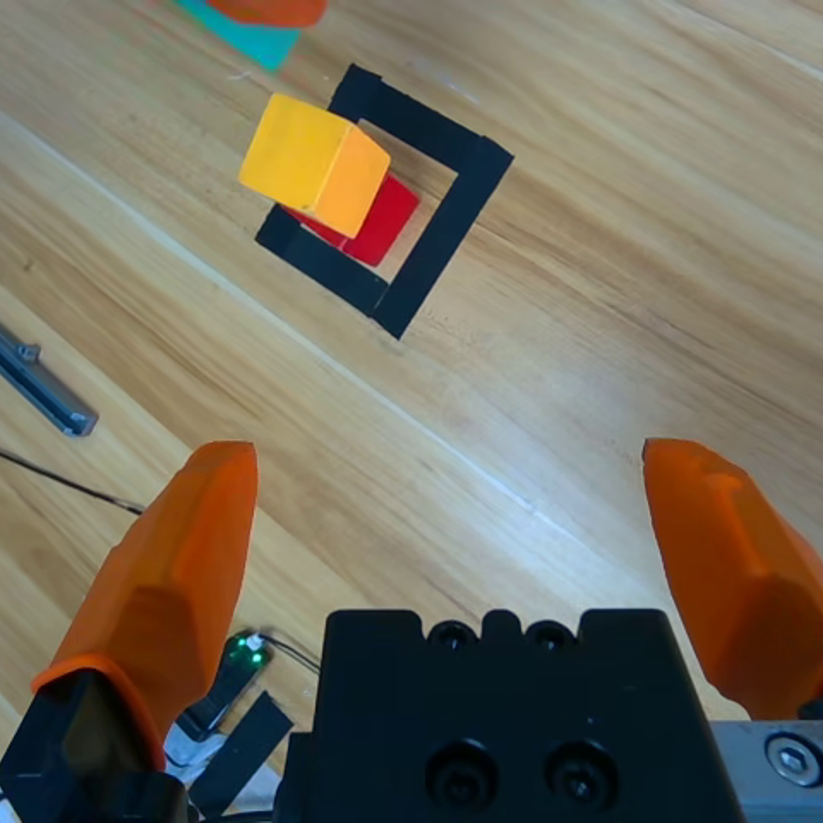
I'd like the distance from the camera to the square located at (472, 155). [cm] 32.0 cm
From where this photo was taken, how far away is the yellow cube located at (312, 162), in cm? 25.8 cm
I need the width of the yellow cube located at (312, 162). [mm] 53 mm
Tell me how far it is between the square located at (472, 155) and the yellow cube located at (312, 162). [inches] 3.7 in
